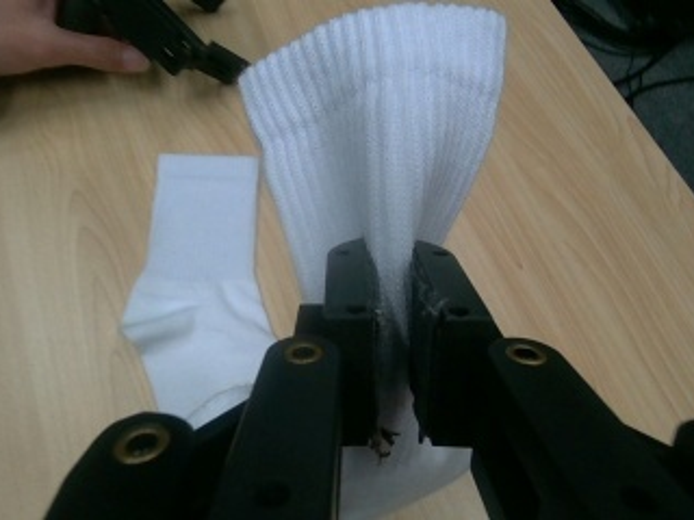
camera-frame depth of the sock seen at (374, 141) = 109 mm
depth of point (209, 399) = 275 mm
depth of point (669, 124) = 1286 mm
